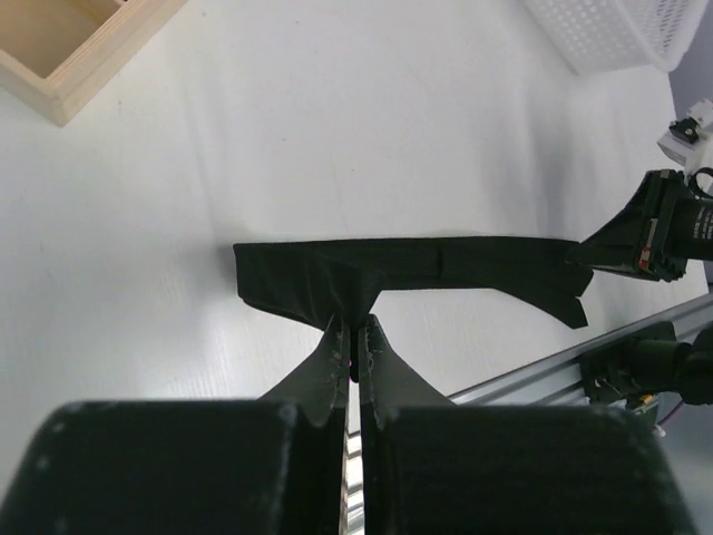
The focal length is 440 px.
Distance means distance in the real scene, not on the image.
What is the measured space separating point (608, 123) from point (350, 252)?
17.62 inches

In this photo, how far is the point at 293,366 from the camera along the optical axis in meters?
0.363

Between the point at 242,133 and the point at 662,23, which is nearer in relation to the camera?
the point at 242,133

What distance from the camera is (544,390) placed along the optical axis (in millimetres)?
496

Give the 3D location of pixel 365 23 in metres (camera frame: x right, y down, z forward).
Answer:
(0.008, -0.237, 0.423)

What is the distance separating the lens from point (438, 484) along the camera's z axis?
1.18 inches

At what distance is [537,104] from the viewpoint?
1.728 ft

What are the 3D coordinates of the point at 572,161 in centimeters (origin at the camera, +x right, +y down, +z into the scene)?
(27.4, -13.4, 54.8)

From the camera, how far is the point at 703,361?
457 mm

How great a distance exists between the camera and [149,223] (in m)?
0.320

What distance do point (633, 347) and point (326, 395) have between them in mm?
592

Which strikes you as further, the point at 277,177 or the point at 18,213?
the point at 277,177

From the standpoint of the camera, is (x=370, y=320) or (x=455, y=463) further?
(x=370, y=320)

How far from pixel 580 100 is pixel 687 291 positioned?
34.5cm

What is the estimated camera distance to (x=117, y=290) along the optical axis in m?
0.306

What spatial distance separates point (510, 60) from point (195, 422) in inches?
22.69

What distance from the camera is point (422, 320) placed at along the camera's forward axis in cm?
42.8

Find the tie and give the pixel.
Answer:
(447, 262)
